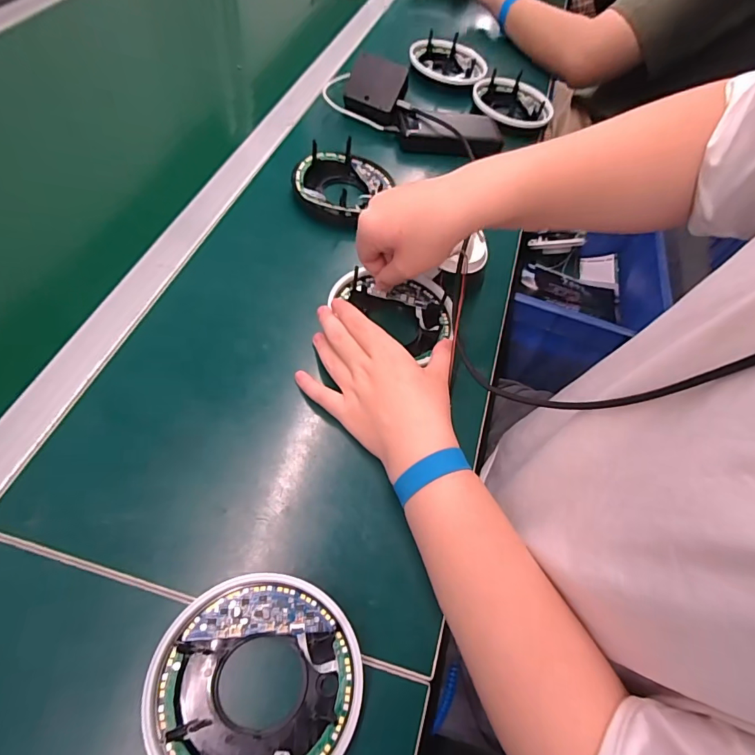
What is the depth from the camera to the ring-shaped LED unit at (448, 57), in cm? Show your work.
Edge pixels: (411, 44), (481, 79)
Physical size parallel to the image plane ≈ 13.6 cm
Size in the image = √((481 - 411)² + (79 - 44)²) = 78 px
Focal length ≈ 440 px
Depth = focal length · physical size / size in the image = 440 · 13.6 / 78 = 76.7 cm
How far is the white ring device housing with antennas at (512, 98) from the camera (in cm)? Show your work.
Edge pixels: (480, 81), (546, 126)
Physical size parallel to the image plane ≈ 13.3 cm
Size in the image = √((546 - 480)² + (126 - 81)²) = 80 px
Depth = focal length · physical size / size in the image = 440 · 13.3 / 80 = 73.2 cm
